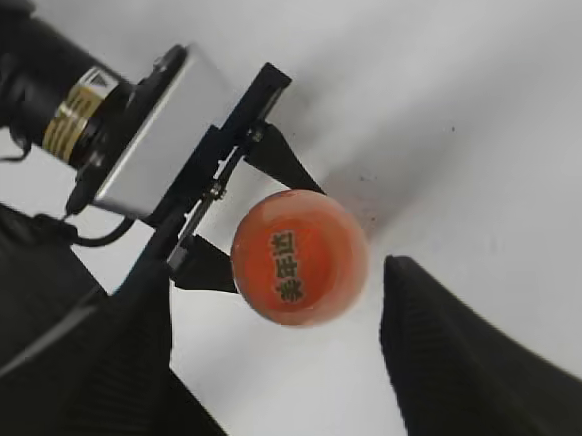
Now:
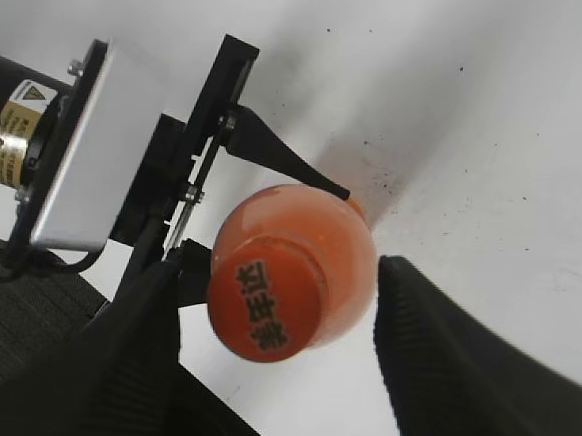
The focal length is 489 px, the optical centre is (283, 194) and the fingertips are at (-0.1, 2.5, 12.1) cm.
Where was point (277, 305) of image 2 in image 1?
[299, 267]
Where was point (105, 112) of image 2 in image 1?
[176, 102]
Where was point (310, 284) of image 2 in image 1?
[327, 257]
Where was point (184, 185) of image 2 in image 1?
[211, 181]
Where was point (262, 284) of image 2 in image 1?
[290, 249]
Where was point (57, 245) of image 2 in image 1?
[116, 206]
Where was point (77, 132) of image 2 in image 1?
[151, 114]
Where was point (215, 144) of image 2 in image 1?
[239, 152]
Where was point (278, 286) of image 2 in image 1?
[302, 253]
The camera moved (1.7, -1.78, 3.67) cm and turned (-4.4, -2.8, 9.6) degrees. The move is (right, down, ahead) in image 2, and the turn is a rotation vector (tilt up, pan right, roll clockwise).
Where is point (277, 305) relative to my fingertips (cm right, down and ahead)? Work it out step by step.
In image 1: (299, 267)
Lens distortion: small
With the camera's turn undone = (299, 267) rotated by (4.4, 2.8, -9.6) degrees = (331, 224)
Parallax in y = 224 − 305 = -81 px
Pixels from centre = 224 − 194 = 30 px
Depth = (focal length × move down − pixels from centre × move ahead) / parallax = (489 × (-1.78) − 30 × 3.67) / (-81) = (-870.42 − 110.1) / (-81) = -980.52 / (-81) = 12.1 cm
Right of the camera = (x − centre x) × depth / focal length = (277 − 283) × 12.1 / 489 = -0.1 cm
Down from the camera = (y − centre y) × depth / focal length = (305 − 194) × 12.1 / 489 = 2.7 cm
From the fingertips = (right, down, depth) − fingertips = (-0.1, 2.7, 12.1) − (-0.1, 2.5, 12.1) = (0.0, 0.2, 0.0) cm
Between the fingers? yes
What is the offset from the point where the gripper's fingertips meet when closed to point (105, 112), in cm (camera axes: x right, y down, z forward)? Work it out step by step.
In image 1: (176, 102)
Lens distortion: small
With the camera's turn undone = (176, 102) rotated by (4.4, 2.8, -9.6) degrees = (182, 81)
Parallax in x = 182 − 105 = 77 px
Pixels from centre = 182 − 283 = -101 px
Depth = (focal length × move right − pixels from centre × move ahead) / parallax = (489 × 1.7 − (-101) × 3.67) / 77 = (831.3 − (-370.67)) / 77 = 1201.97 / 77 = 15.6 cm
Right of the camera = (x − centre x) × depth / focal length = (105 − 283) × 15.6 / 489 = -5.7 cm
Down from the camera = (y − centre y) × depth / focal length = (112 − 194) × 15.6 / 489 = -2.6 cm
From the fingertips = (right, down, depth) − fingertips = (-5.7, -2.6, 15.6) − (-0.1, 2.5, 12.1) = (-5.6, -5.1, 3.5) cm
Between the fingers? no
